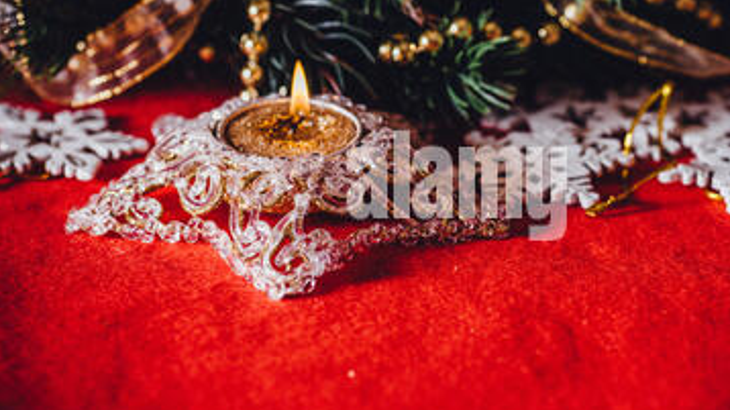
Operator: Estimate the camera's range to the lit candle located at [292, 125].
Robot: I'd say 30.2 centimetres.
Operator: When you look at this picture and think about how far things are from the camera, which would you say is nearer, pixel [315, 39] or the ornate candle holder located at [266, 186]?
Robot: Looks like the ornate candle holder located at [266, 186].
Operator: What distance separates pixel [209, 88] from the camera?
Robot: Roughly 38.0 centimetres.
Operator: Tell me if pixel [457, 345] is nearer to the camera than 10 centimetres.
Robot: No.
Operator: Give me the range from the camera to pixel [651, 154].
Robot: Depth: 34.4 centimetres.
